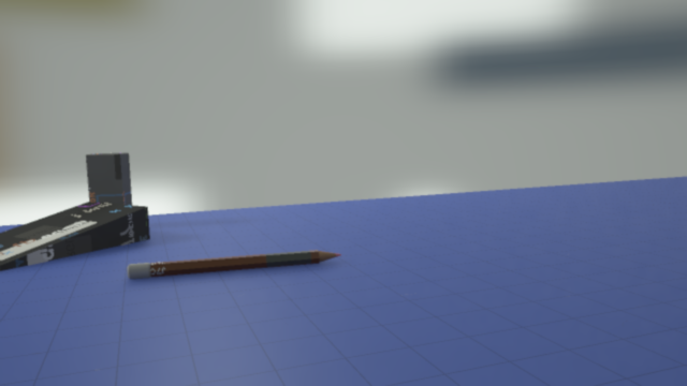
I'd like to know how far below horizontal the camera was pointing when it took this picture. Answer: 6 degrees
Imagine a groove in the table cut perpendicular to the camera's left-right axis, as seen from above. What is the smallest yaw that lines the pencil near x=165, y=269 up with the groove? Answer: 76 degrees
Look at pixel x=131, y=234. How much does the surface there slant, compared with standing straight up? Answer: 0 degrees
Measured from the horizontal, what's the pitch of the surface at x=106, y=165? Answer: 90 degrees
